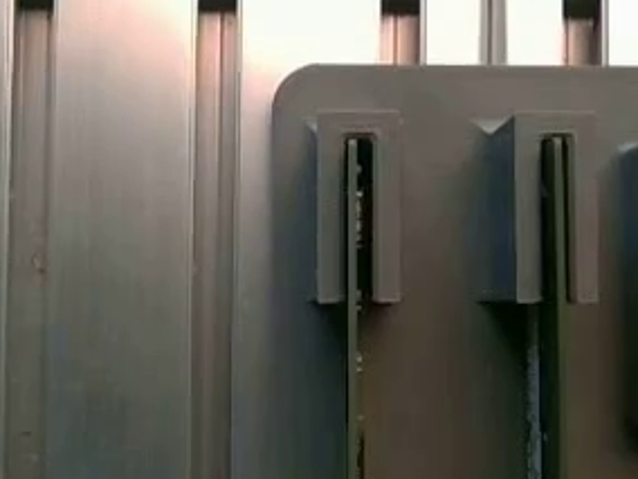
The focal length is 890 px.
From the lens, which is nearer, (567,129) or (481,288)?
(567,129)

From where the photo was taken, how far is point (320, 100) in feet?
0.61

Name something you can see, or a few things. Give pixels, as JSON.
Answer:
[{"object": "long narrow green circuit-board stick", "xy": [358, 365]}]

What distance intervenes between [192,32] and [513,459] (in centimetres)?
11.4

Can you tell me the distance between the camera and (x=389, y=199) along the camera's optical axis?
0.16m

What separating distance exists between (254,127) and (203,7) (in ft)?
0.10

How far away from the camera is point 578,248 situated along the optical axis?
16.0 cm

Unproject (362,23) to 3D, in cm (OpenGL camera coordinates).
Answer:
(1.0, 4.7, -19.4)

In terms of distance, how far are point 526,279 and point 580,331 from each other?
0.096ft

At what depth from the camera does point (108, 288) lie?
0.19 m

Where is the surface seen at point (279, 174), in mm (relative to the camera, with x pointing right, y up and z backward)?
(-8, 14, -187)

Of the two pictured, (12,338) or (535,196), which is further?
(12,338)

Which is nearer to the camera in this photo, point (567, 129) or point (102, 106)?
point (567, 129)

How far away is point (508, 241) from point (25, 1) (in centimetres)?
11.7

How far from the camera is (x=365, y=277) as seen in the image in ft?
0.54

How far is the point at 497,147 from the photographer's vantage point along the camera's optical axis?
0.18 m

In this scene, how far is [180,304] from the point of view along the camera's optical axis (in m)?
0.19

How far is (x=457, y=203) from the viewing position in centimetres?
18.5
